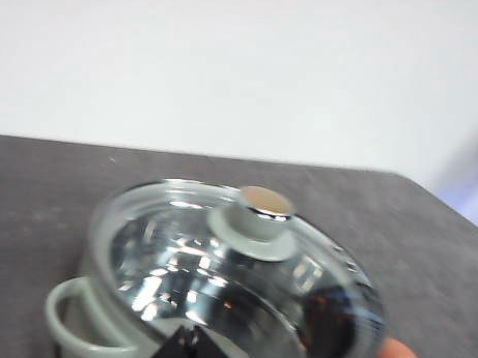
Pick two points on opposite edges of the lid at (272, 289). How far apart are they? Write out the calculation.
True size ≈ 23.8 cm
Endpoints: (94, 214), (381, 336)
Apparent size = √((381 - 94)² + (336 - 214)²) = 312 px
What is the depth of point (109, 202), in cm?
37.8
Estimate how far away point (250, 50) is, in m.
0.796
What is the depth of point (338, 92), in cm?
92.2
